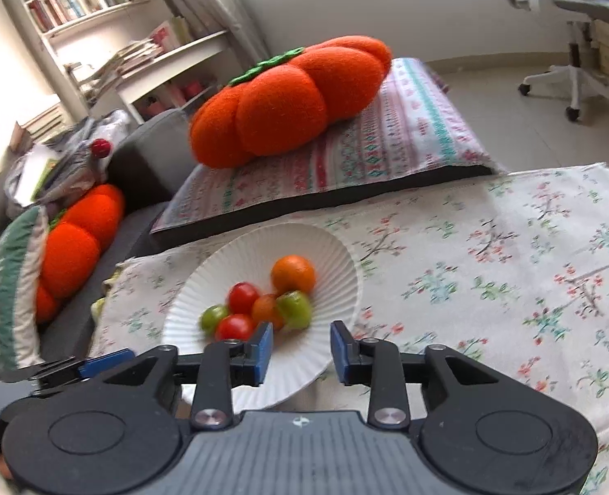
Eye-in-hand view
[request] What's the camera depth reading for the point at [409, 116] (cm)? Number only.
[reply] 36.6
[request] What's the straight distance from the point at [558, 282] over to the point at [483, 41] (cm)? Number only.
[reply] 188.5
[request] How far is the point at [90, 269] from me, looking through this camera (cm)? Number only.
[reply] 48.4
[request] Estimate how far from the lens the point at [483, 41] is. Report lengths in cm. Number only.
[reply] 128.1
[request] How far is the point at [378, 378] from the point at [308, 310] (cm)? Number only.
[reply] 18.9
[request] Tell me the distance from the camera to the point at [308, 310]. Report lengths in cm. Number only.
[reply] 26.0
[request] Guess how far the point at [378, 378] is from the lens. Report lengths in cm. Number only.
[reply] 7.3
